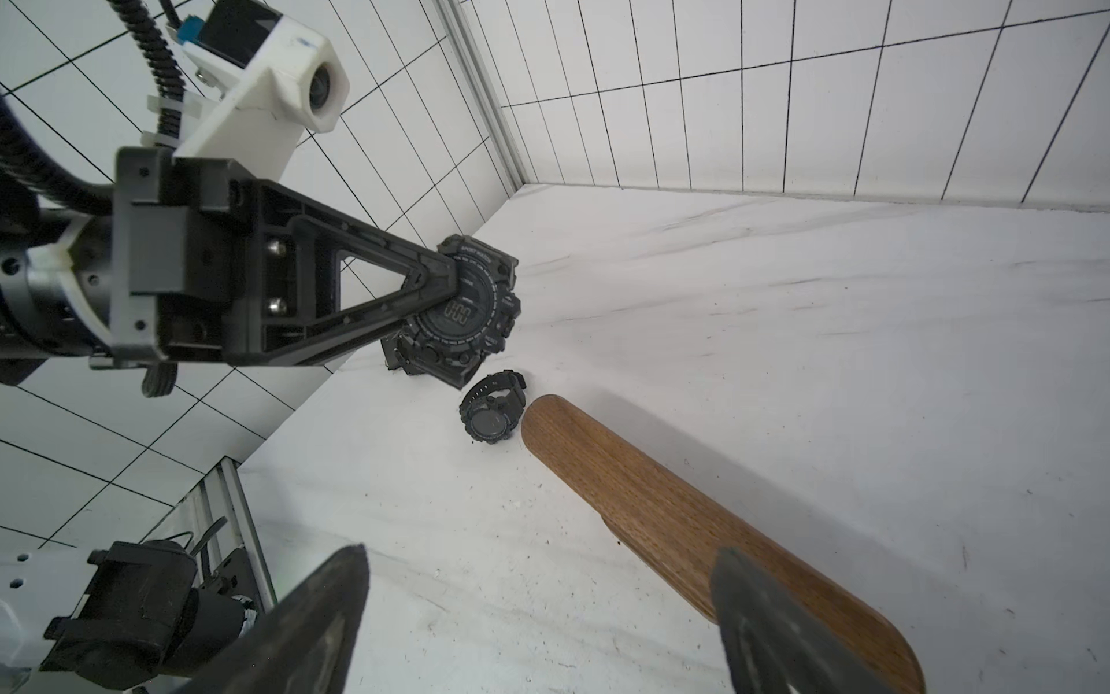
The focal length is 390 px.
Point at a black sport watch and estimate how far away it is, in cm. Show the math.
Position in the image: (491, 413)
Endpoints: (474, 437), (515, 372)
Span in the image = sqrt((515 - 474)^2 + (437 - 372)^2) = 77 px
Physical span: about 8.2 cm
Distance from the camera = focal length * physical span / span in the image = 390 * 8.2 / 77 = 41.5 cm
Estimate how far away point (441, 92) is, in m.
0.705
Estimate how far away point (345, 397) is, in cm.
60.4
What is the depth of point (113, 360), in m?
0.154
